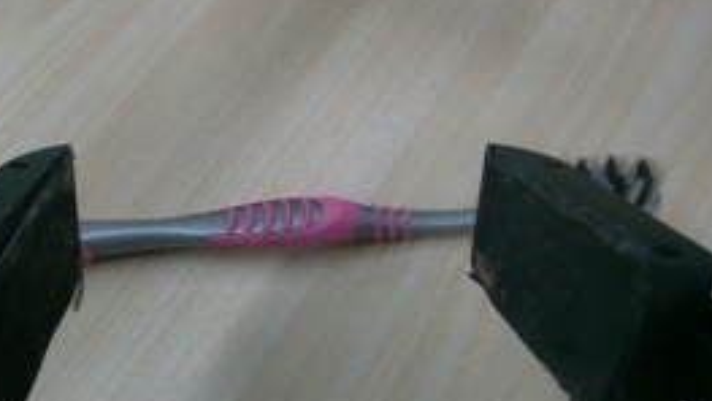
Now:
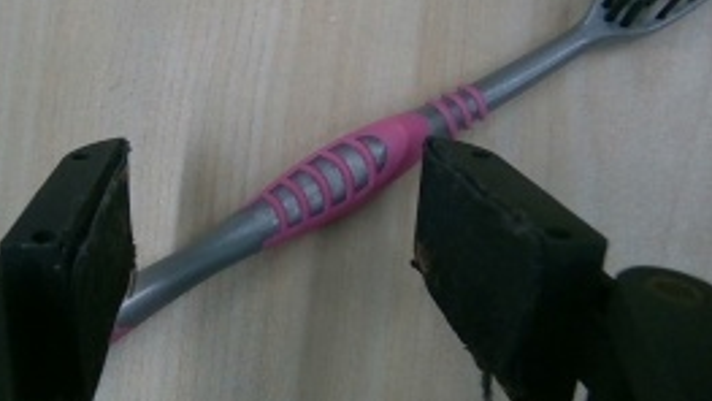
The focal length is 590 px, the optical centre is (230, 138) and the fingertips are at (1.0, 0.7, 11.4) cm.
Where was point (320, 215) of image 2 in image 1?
[259, 237]
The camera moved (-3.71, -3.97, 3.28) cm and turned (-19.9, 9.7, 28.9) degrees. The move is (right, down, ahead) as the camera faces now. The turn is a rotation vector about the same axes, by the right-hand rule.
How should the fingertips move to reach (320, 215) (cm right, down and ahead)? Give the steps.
Match in image 1: (259, 237)
Lens distortion: small
Without the rotation = (259, 237) rotated by (19.9, -9.7, -28.9) degrees = (155, 37)
Parallax in y = 37 - 215 = -178 px
Pixels from centre = 37 - 138 = -101 px
Depth = (focal length × move down - pixels from centre × move ahead) / parallax = (590 × (-3.97) - (-101) × 3.28) / (-178) = (-2342.3 - (-331.28)) / (-178) = -2011.02 / (-178) = 11.3 cm
Right of the camera = (x - centre x) × depth / focal length = (320 - 230) × 11.3 / 590 = 1.7 cm
Down from the camera = (y - centre y) × depth / focal length = (215 - 138) × 11.3 / 590 = 1.5 cm
From the fingertips = (right, down, depth) - fingertips = (1.7, 1.5, 11.3) - (1.0, 0.7, 11.4) = (0.7, 0.8, -0.1) cm
Between the fingers? yes
